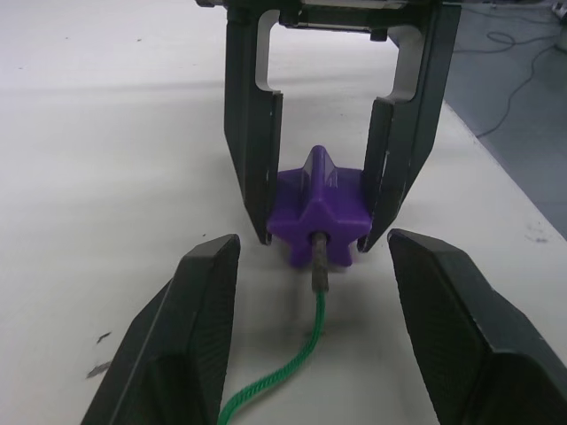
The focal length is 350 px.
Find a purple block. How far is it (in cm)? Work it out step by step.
Position in the image: (320, 195)
Opposite edges: (273, 207), (364, 205)
Span in pixels = √((364 − 273)² + (207 − 205)²) = 91 px
Actual span ≈ 2.8 cm
Depth = focal length × actual span / span in pixels = 350 × 2.8 / 91 = 10.8 cm
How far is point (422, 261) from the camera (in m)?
0.077
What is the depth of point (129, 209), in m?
0.144
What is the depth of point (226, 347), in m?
0.075
